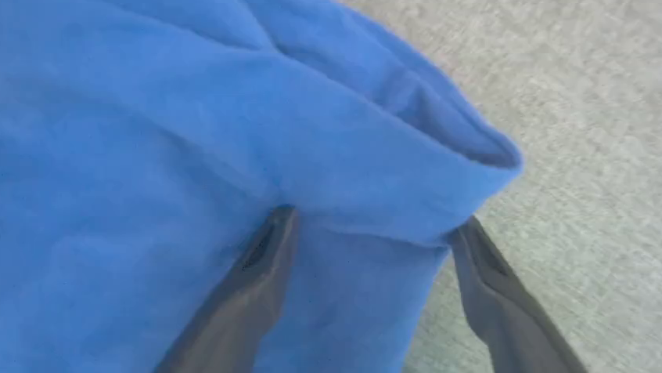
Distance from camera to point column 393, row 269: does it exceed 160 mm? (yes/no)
No

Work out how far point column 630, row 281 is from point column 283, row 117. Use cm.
11.0

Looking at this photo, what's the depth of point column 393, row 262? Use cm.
10.0

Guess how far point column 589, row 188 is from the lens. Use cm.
10.4

